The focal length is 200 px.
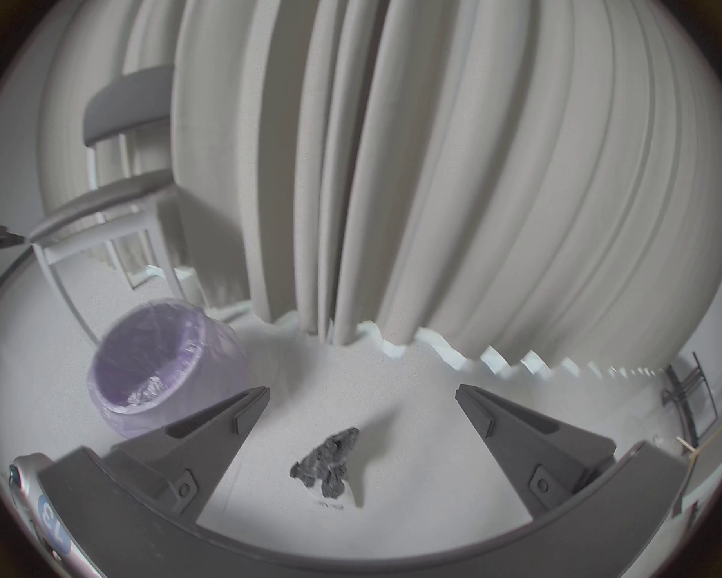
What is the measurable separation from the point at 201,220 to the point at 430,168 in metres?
0.55

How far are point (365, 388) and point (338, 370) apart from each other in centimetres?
8.6

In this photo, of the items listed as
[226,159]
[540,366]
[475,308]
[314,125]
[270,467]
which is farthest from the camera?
[540,366]

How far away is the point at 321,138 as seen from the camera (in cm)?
28.1

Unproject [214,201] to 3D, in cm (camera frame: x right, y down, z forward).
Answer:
(-36.3, -21.7, 40.9)

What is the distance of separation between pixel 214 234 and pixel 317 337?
41.3 cm

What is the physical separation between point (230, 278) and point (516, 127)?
80.2 cm

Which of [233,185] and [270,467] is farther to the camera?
[233,185]

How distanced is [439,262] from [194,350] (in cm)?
47.3

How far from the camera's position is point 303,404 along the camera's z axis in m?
0.43

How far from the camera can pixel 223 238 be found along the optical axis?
1.562 ft

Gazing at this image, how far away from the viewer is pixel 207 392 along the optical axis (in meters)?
0.24

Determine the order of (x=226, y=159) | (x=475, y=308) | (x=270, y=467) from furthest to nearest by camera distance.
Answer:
(x=475, y=308)
(x=226, y=159)
(x=270, y=467)

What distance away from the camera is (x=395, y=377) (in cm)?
53.4

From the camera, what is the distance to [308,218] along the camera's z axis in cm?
36.8

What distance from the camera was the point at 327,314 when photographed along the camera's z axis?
1.596 ft

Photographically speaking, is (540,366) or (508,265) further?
(540,366)

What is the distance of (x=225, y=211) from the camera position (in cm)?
43.8

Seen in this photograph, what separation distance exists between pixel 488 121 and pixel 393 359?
0.60 metres

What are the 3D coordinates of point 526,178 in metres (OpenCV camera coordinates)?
(0.334, -0.222, 0.305)

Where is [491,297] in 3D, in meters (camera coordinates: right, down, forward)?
(0.325, 0.021, 0.453)

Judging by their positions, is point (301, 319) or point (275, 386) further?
point (301, 319)

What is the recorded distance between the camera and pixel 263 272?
461 millimetres
